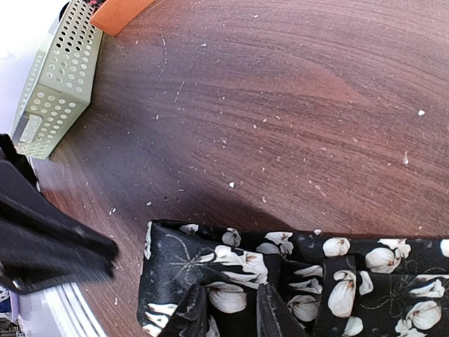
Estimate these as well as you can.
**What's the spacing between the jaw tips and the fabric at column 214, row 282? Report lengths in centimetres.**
1.0 centimetres

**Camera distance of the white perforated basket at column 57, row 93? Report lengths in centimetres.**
22.7 centimetres

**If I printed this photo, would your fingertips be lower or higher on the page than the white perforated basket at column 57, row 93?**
Lower

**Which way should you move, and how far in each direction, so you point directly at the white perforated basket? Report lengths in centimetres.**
Left by 20.8 centimetres and up by 7.9 centimetres

